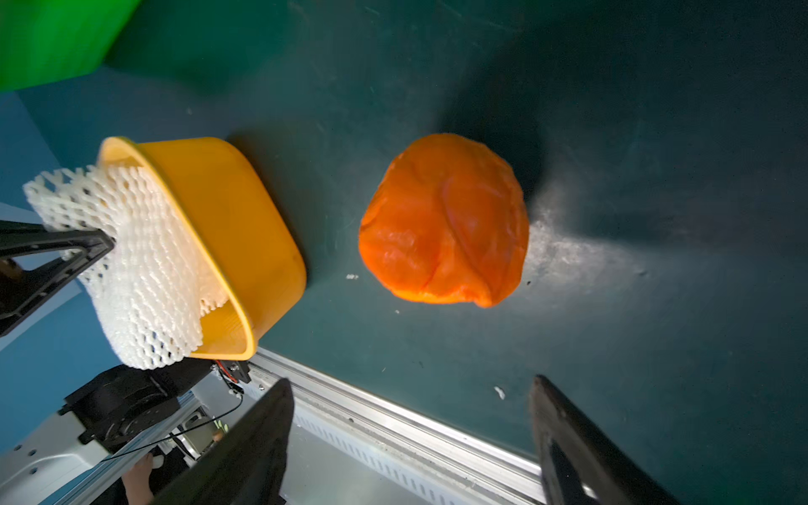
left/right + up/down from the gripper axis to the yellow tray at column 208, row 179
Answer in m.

Go 0.130 m to the left and 0.036 m up.

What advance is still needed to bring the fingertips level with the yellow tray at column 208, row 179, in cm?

About 11.8 cm along the axis.

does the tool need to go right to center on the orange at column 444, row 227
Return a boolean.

True

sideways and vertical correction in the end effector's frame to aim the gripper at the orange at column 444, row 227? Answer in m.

To line the gripper up with the orange at column 444, row 227 in its own frame, it should move 0.012 m to the right and 0.050 m up.

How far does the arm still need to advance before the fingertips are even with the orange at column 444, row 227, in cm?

Roughly 2.1 cm ahead of the tips.

